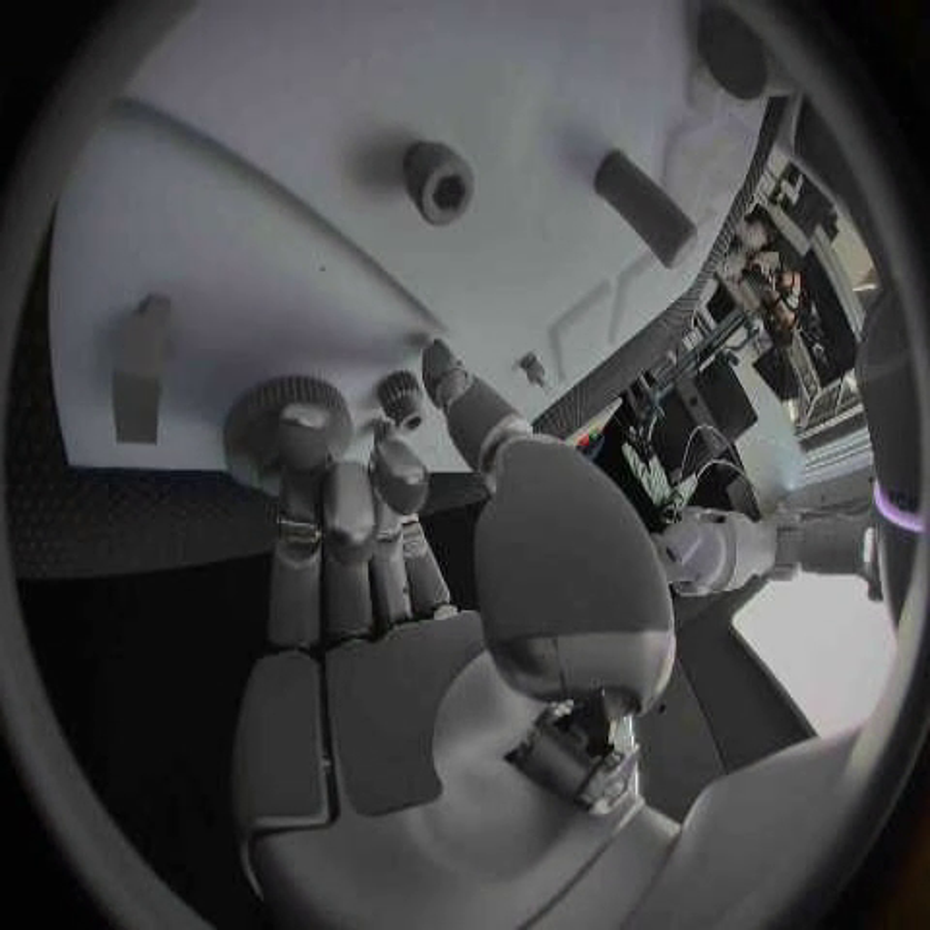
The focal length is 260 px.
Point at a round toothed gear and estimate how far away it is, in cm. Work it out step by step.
Position in the image: (402, 396)
Edge pixels: (380, 401), (421, 401)
Apparent size = 421 - 380 = 41 px
Real size ≈ 2.0 cm
Distance from the camera = focal length * real size / apparent size = 260 * 2.0 / 41 = 12.7 cm
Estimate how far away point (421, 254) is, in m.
0.07
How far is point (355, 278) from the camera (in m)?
0.07
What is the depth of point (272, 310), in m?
0.06
